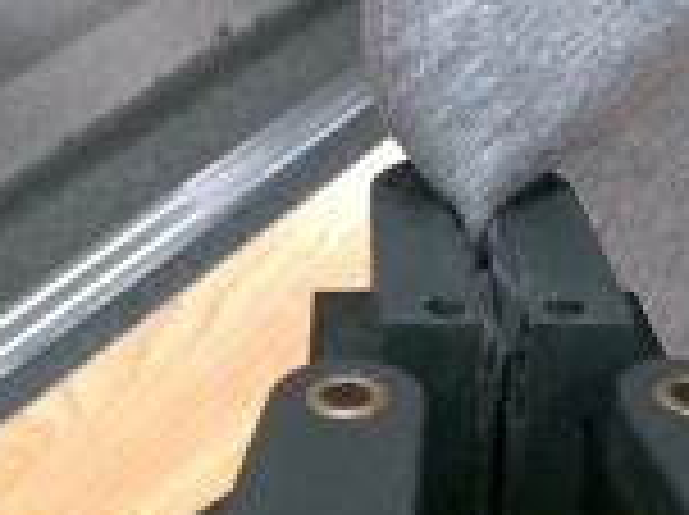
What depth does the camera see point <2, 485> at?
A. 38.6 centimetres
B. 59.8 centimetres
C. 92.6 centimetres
A
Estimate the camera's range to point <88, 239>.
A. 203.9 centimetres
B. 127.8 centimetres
B
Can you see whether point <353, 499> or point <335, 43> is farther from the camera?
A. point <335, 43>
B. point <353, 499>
A
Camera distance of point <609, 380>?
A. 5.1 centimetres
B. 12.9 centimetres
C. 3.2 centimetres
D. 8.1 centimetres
D
